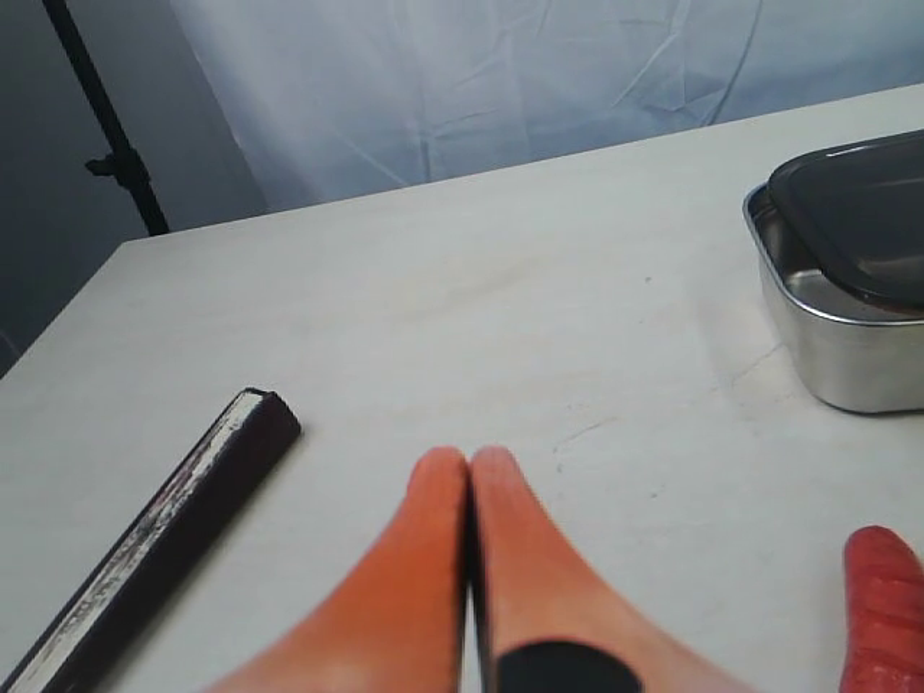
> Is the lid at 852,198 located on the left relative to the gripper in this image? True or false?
false
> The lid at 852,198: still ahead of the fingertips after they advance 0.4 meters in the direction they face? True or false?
false
